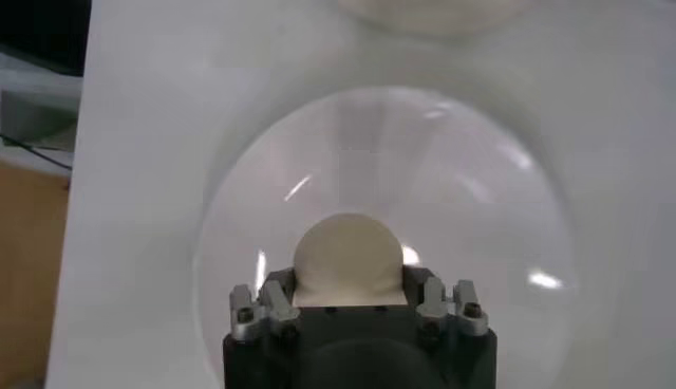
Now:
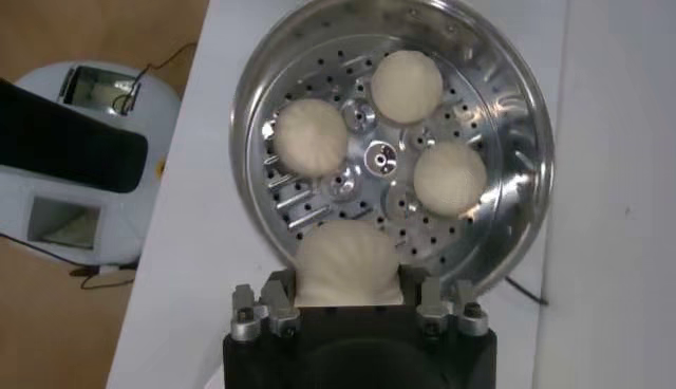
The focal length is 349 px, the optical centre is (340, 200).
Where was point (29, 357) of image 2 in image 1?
[43, 289]
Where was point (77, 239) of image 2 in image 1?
[65, 147]
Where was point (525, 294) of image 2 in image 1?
out of view
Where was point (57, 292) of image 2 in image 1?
[60, 218]
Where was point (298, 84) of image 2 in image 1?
out of view
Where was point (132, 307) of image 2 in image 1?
[88, 101]
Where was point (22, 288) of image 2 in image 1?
[21, 216]
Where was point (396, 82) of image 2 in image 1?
out of view
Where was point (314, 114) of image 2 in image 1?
out of view
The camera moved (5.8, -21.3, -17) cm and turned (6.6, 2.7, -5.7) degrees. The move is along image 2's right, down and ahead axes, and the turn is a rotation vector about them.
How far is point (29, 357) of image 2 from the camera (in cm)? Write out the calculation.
Same point in image 1: (43, 289)
Lens distortion: small
With the camera's turn undone = (43, 289) rotated by (-6.6, -2.7, 5.7) degrees = (-7, 305)
Parallax in y = 305 - 357 = -52 px
Pixels from centre = 305 - 200 = 105 px
Depth = (focal length * move down - pixels from centre * move ahead) / parallax = (349 * (-21.3) - 105 * (-17)) / (-52) = (-7433.7 - (-1785)) / (-52) = -5648.7 / (-52) = 108.6 cm
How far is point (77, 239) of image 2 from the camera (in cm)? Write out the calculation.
Same point in image 1: (65, 147)
Lens distortion: small
With the camera's turn undone = (65, 147) rotated by (-6.6, -2.7, 5.7) degrees = (47, 158)
Parallax in y = 158 - 239 = -81 px
Pixels from centre = 158 - 200 = -42 px
Depth = (focal length * move down - pixels from centre * move ahead) / parallax = (349 * (-21.3) - (-42) * (-17)) / (-81) = (-7433.7 - 714) / (-81) = -8147.7 / (-81) = 100.6 cm
